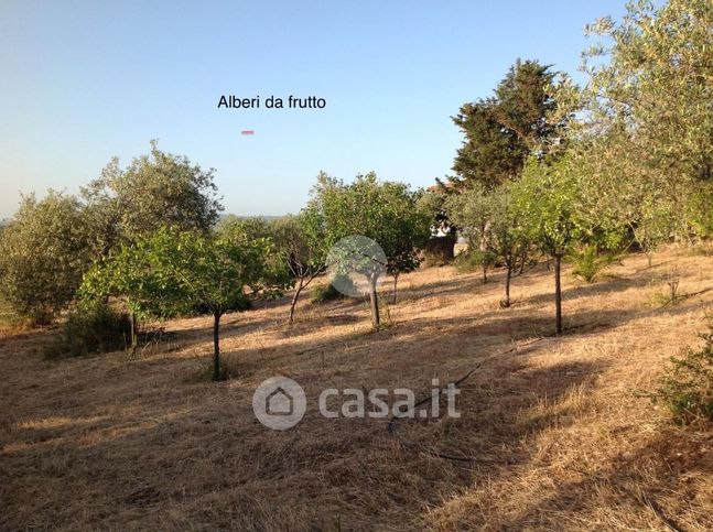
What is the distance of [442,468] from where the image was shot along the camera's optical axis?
5.89 metres

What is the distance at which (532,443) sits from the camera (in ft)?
20.7

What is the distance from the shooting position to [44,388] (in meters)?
13.3

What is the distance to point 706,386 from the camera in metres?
6.21

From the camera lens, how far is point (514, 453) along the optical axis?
6.15m

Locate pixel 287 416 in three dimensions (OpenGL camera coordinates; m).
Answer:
(-1.21, -2.63, -8.34)

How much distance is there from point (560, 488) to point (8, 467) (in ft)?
25.6

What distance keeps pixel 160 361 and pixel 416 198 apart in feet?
37.9

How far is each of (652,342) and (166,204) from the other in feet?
69.8

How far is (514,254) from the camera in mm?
18812

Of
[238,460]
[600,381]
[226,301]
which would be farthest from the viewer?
[226,301]

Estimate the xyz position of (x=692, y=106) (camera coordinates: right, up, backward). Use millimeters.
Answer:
(3955, 1880, -5621)

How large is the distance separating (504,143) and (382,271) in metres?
23.7

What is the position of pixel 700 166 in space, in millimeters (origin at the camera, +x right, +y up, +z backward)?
(4192, 1209, -5824)

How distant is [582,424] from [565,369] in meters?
2.57

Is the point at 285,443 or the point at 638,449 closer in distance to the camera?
the point at 638,449

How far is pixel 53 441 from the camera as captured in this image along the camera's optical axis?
837cm

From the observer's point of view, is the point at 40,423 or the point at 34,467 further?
the point at 40,423

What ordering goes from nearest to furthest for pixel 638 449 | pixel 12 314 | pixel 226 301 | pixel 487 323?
pixel 638 449 < pixel 226 301 < pixel 487 323 < pixel 12 314

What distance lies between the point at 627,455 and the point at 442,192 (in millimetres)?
37883

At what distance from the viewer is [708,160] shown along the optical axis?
5766mm

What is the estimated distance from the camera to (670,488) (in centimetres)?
490

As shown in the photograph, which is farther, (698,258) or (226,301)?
(698,258)
